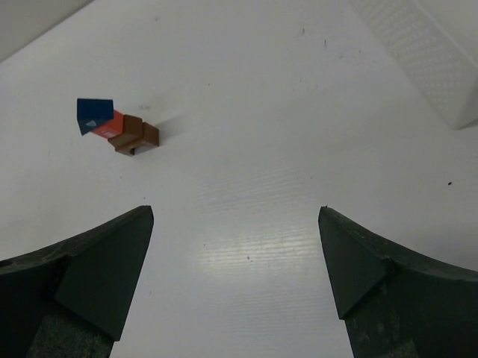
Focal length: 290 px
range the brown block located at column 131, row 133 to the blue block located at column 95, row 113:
51 mm
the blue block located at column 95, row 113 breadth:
42 mm
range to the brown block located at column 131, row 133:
393 mm
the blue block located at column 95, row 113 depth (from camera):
358 mm
